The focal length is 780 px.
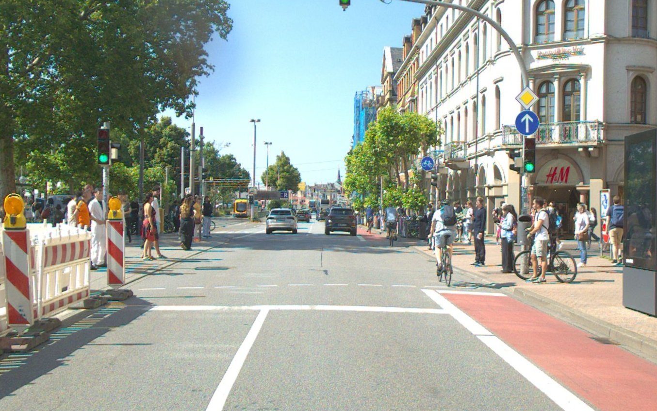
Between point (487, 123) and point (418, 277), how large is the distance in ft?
87.8

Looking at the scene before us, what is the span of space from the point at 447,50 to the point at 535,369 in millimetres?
50195

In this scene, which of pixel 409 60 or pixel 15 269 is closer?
pixel 15 269

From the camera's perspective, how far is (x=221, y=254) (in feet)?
77.7

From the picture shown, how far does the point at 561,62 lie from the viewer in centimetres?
3789

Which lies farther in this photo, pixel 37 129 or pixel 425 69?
pixel 425 69

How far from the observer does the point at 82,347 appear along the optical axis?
8574 millimetres

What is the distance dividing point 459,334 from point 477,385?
2.87 metres

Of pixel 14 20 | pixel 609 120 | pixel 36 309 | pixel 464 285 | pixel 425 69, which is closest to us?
pixel 36 309

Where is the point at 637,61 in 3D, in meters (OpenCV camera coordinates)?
(14.70, -6.49, 37.00)

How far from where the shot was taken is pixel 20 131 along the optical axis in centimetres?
3121

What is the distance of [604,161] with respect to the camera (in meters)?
36.8

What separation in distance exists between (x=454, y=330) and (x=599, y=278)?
8.27 metres

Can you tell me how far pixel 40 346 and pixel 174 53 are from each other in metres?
24.8

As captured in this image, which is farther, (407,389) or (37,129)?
(37,129)

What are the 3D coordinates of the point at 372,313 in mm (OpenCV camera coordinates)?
(635, 1460, 11162)

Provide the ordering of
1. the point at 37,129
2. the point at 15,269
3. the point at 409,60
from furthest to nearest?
the point at 409,60
the point at 37,129
the point at 15,269

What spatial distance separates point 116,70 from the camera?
105 feet

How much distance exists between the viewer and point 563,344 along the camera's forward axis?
911 centimetres

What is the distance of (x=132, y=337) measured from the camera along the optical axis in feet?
30.2

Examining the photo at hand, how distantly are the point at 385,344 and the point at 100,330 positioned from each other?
12.1 ft

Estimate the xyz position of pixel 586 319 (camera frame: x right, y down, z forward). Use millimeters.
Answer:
(3726, 1575, 11259)

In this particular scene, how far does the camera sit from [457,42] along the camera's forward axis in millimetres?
52418
